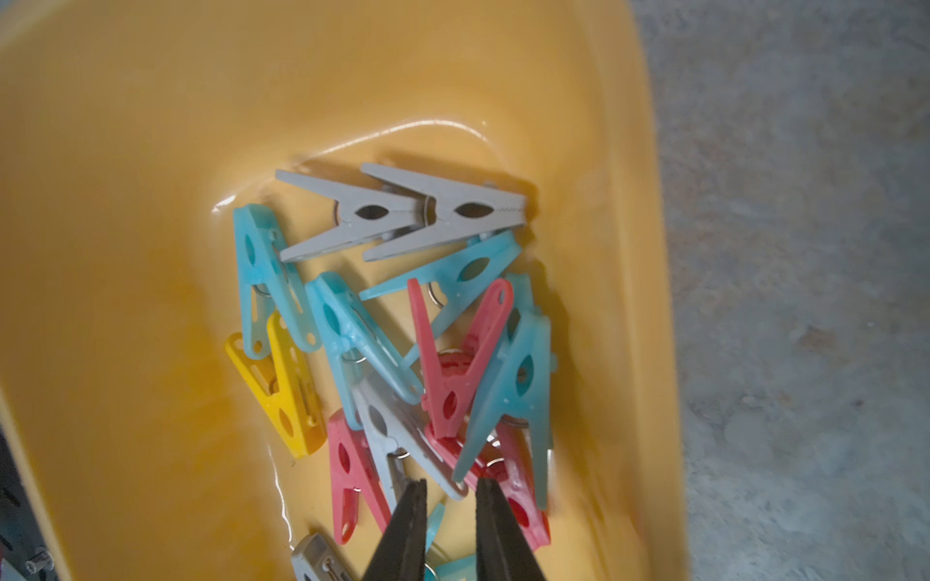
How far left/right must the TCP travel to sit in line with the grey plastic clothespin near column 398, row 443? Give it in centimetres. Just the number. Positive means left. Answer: 2.0
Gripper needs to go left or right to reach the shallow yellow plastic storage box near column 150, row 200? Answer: left
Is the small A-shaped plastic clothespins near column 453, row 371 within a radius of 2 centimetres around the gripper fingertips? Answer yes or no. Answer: no
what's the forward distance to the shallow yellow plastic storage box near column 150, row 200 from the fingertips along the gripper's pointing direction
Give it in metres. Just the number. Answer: 0.054
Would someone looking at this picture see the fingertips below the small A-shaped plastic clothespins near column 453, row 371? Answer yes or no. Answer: yes
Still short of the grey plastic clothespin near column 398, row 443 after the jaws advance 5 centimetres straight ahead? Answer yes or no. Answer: no
